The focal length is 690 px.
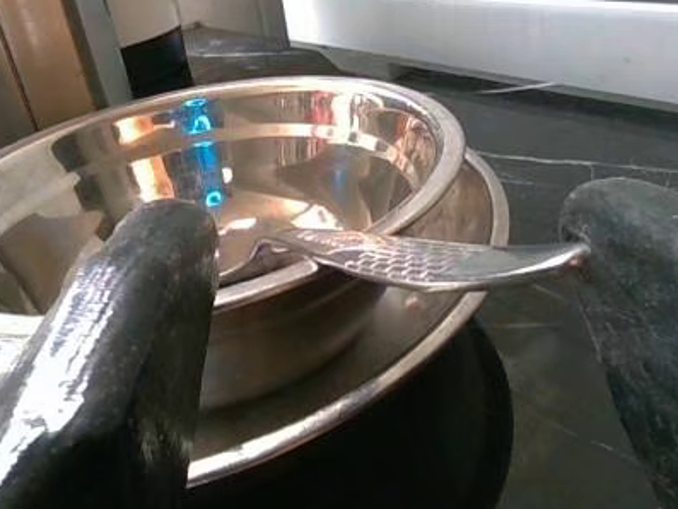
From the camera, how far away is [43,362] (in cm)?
6.0

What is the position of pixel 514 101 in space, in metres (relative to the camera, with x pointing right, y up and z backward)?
(0.099, 0.087, -0.382)

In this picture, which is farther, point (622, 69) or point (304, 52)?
point (304, 52)

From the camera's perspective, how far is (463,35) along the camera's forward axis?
0.413 metres

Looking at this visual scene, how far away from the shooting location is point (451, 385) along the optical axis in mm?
185

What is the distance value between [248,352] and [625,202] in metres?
0.075

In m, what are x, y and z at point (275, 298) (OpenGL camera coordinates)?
(-0.012, -0.008, -0.124)

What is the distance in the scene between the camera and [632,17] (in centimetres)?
33.8

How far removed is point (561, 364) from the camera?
0.190m

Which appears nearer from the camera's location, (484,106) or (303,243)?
(303,243)

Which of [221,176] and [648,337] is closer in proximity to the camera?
[648,337]

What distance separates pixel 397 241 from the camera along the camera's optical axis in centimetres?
11.5

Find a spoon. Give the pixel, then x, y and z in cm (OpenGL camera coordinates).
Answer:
[429, 262], at (1.4, -0.1, -10.5)

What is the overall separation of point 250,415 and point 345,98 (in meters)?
0.104

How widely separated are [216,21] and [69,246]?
0.474m

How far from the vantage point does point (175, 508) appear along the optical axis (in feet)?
0.235

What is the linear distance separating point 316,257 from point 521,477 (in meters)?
0.078

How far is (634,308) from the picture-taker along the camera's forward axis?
8.0 cm
